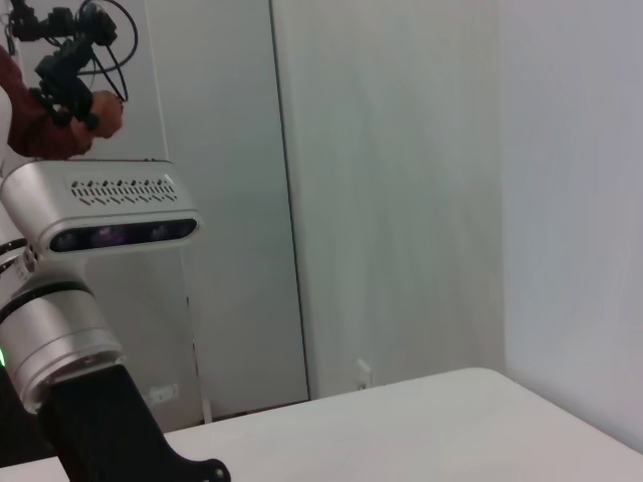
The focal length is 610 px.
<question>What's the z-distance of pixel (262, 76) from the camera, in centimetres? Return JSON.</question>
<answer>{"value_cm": 210}</answer>
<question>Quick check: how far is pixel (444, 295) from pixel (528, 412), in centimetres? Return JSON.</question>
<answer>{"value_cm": 62}</answer>
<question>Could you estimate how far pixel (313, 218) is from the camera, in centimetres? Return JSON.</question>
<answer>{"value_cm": 201}</answer>
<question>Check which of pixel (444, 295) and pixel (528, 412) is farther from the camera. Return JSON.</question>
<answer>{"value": "pixel (444, 295)"}</answer>
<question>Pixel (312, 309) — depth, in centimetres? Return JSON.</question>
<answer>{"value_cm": 219}</answer>
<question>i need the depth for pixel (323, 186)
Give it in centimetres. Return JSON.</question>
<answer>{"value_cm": 188}</answer>
